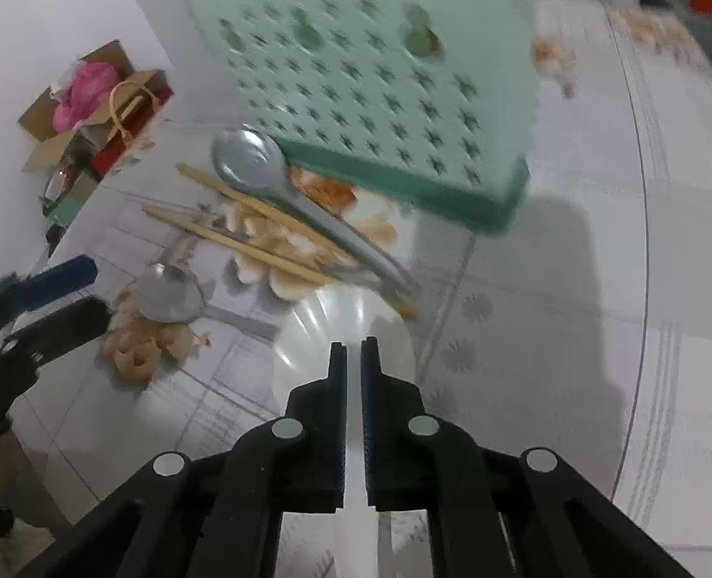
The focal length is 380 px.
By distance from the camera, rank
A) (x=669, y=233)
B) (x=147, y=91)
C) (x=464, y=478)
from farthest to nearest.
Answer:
(x=147, y=91) → (x=669, y=233) → (x=464, y=478)

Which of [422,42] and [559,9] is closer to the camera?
[422,42]

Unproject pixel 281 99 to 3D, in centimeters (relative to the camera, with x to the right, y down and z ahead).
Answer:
(-4.4, -11.1, 20.1)

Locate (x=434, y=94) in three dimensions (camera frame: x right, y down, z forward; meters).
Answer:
(0.033, -0.079, 0.140)

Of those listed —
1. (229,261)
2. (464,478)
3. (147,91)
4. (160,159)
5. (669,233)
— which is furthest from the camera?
(147,91)

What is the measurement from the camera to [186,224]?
0.835 ft

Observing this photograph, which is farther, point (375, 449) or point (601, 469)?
point (601, 469)

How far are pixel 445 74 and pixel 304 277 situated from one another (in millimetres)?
125

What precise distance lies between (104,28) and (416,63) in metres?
1.284

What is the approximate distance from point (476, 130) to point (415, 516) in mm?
160

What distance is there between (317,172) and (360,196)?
0.040 m

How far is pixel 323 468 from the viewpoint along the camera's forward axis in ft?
0.241

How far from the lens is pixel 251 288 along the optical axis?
210mm

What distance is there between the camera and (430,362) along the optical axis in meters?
0.165

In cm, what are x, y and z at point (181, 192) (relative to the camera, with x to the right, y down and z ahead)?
(-13.9, -7.5, 27.5)

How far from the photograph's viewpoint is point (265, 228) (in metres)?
0.232

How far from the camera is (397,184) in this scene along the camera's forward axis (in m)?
0.209

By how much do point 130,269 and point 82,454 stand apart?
13.8 centimetres

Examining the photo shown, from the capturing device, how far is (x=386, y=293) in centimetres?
18.8

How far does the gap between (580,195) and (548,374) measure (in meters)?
0.108

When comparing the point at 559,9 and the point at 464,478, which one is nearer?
the point at 464,478

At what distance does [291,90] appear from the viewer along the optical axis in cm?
19.0

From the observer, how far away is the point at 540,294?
6.55 inches
